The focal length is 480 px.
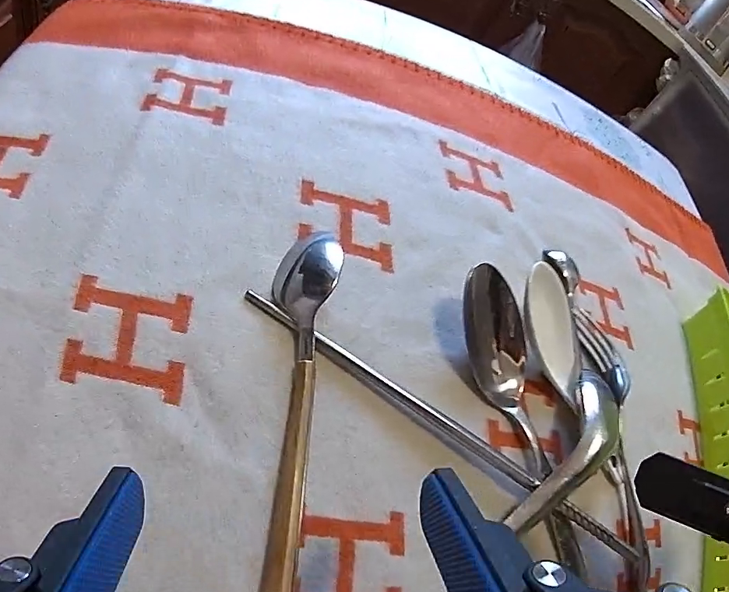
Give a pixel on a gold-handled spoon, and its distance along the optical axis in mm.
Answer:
[294,442], 163 mm

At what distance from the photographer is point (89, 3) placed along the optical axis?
261mm

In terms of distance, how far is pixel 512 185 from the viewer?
30.3 centimetres

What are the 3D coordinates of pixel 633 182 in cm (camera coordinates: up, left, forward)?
(11.5, -26.4, 40.5)

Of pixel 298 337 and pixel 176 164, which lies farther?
pixel 176 164

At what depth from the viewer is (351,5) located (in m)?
0.379

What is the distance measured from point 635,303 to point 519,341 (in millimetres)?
155

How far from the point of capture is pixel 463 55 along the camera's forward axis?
40.0 centimetres

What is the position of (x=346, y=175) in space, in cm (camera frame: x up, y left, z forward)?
(6.3, 0.8, 24.6)

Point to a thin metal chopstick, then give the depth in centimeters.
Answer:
[388, 392], 18.9 centimeters

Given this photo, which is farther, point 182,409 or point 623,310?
point 623,310

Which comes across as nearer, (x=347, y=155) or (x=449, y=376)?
(x=449, y=376)

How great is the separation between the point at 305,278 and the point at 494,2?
2.967ft

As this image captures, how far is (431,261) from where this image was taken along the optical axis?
0.776 ft

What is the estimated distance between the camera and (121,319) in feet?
0.535

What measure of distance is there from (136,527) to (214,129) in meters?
0.197

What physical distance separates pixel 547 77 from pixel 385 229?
0.953m

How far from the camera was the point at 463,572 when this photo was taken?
0.278ft

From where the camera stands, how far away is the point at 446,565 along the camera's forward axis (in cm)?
9.4
